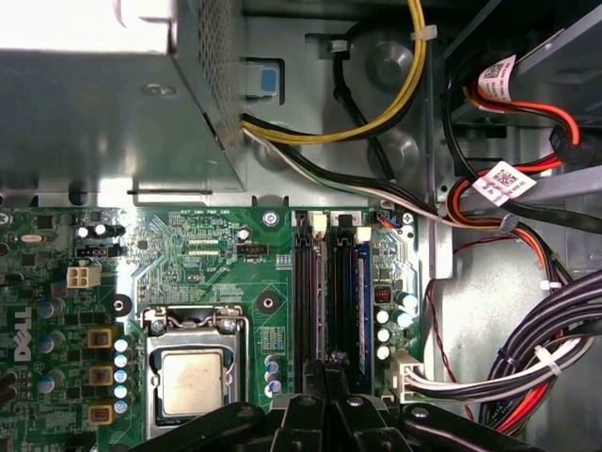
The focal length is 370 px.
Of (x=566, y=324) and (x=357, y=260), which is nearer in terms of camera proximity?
(x=566, y=324)

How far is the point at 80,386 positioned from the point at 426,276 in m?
0.190

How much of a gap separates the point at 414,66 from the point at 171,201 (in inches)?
5.18

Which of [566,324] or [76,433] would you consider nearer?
[566,324]

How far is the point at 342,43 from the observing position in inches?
8.12

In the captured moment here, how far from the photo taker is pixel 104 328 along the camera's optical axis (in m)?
0.180

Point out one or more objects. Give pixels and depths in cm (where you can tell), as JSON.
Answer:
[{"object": "bundled cables", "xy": [527, 368]}, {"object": "processor socket", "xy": [193, 378], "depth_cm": 18.4}, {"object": "green motherboard", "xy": [189, 255], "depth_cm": 19.1}, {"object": "grey power supply", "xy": [104, 113], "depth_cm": 7.8}]

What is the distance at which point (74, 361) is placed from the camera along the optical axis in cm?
18.5

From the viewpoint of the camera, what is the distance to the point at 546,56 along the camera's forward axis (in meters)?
0.131

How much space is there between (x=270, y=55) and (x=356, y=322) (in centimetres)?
15.2

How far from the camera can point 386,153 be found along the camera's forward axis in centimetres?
21.1

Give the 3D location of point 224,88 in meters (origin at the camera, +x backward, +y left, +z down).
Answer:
(-0.112, 0.023, -0.043)

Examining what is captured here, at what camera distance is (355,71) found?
0.694ft

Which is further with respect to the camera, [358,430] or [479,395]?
[479,395]

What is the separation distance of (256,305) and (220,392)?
0.046 metres

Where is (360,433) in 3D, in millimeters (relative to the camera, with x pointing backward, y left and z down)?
(-83, -14, 46)

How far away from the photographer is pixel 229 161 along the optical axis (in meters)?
0.129

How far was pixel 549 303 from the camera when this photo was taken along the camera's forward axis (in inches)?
5.99
